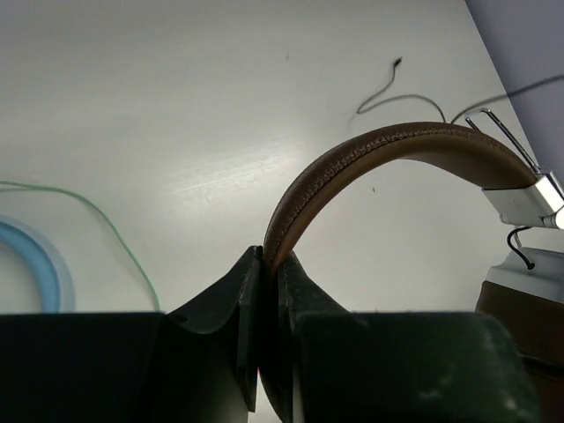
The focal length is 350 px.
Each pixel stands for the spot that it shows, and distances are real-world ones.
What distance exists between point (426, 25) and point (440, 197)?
13.60 inches

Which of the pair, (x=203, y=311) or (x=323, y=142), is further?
(x=323, y=142)

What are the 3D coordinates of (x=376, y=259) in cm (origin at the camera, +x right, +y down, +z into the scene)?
(14.0, 6.5, 52.3)

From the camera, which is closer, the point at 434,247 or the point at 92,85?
the point at 92,85

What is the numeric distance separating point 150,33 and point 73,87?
0.423 ft

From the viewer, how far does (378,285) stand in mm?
515

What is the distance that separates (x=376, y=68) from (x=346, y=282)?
14.67 inches

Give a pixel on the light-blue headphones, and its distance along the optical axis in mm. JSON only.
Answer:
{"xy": [35, 260], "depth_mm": 365}

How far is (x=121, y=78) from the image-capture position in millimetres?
445

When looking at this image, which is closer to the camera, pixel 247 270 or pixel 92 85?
pixel 247 270

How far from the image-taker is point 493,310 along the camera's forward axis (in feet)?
0.587

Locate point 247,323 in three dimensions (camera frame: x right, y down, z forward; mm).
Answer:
(-9, 25, 81)

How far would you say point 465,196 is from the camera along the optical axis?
0.608 metres

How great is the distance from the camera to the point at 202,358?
0.159 ft

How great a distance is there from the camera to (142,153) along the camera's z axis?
17.20 inches

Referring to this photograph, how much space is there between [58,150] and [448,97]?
640 mm

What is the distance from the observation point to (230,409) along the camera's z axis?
0.239 feet

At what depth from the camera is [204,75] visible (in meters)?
0.486

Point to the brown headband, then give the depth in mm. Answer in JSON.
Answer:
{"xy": [379, 145], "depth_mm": 128}
